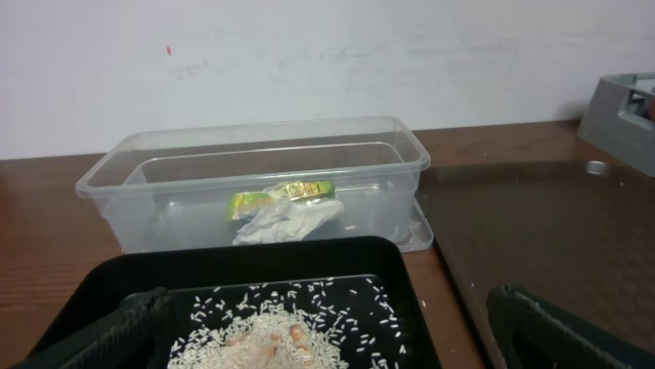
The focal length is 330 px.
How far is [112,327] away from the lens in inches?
2.88

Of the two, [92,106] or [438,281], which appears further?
[92,106]

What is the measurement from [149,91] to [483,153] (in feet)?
1.86

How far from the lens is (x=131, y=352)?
80 millimetres

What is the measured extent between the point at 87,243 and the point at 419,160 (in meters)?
0.39

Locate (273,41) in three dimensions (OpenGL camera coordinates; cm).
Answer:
(-9.2, 23.4, -54.0)

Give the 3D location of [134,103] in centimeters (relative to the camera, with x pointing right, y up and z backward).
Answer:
(-33.6, 14.1, -56.7)

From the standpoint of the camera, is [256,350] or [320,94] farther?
[320,94]

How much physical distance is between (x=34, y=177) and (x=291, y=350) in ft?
1.79

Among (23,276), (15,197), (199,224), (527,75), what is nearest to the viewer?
(199,224)

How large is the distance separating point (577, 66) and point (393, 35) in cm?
35.6

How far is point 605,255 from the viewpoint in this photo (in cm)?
33.1

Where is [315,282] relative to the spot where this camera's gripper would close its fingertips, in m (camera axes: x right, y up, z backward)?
(-0.013, -0.059, -0.223)

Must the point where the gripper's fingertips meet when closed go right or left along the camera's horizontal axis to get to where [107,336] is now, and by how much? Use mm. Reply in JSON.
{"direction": "left", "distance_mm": 47}

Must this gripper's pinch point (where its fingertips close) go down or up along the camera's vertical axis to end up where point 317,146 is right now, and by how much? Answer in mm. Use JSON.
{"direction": "up", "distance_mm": 82}

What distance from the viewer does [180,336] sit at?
272 mm

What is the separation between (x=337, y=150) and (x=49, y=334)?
31.8 cm

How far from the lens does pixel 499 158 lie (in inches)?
20.78

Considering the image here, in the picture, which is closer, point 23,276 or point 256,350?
point 256,350

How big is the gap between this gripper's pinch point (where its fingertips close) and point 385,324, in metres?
0.20

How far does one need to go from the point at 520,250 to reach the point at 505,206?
0.08 meters

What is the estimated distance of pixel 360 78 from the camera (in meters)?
0.58

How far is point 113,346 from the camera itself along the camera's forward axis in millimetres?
73

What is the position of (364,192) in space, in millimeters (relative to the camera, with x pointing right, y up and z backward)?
(32, -7, -308)

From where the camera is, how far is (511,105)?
2.074 feet

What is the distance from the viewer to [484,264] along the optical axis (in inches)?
12.92

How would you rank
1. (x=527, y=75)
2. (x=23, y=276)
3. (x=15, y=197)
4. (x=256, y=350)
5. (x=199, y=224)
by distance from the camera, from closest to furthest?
1. (x=256, y=350)
2. (x=199, y=224)
3. (x=23, y=276)
4. (x=15, y=197)
5. (x=527, y=75)
